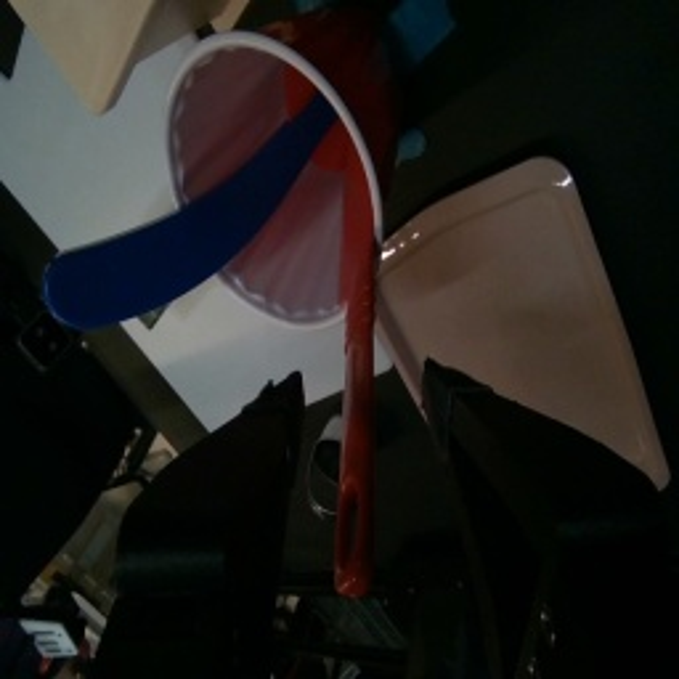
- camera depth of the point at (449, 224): 10.3 inches
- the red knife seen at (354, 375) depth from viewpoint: 5.7 inches
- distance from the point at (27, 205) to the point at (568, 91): 18.6 inches
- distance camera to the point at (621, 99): 7.9 inches
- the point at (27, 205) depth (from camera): 16.0 inches
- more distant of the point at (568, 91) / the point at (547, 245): the point at (547, 245)
